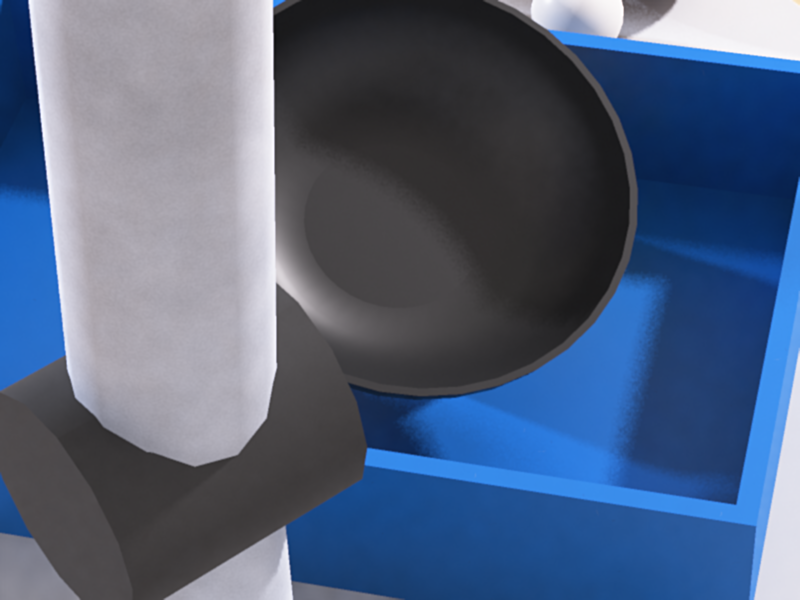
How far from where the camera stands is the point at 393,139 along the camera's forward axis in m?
1.079

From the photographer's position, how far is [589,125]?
106.2cm

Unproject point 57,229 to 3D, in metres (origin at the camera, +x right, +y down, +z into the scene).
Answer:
(-0.095, -0.020, 0.730)

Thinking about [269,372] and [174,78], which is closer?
[174,78]

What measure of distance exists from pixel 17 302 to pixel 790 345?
1.110ft

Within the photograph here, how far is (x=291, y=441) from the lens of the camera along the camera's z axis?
2.621 ft

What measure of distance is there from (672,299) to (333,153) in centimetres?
16.3

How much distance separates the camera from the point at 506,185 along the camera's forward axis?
1078mm

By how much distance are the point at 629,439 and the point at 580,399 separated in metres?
0.029

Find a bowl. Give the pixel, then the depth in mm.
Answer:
(443, 190), 1074 mm

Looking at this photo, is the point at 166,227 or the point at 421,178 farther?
the point at 421,178

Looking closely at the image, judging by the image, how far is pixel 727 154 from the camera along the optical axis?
1.155 m

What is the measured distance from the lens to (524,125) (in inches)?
42.44

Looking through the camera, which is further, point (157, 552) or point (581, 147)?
point (581, 147)

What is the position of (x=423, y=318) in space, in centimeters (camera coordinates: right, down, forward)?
(0.9, 0.7, 104.9)

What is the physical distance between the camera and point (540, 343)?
1029 millimetres

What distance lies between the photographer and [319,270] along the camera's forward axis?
1.050 meters

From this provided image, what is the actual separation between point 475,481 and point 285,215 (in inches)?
6.23
